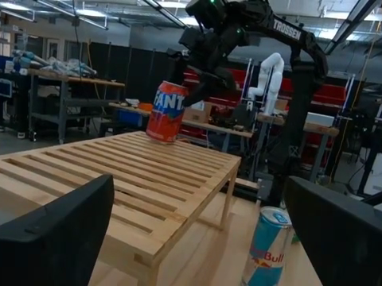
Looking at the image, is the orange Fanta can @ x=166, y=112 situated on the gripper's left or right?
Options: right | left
left
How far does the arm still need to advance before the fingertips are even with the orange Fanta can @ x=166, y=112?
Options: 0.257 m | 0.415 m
0.415 m
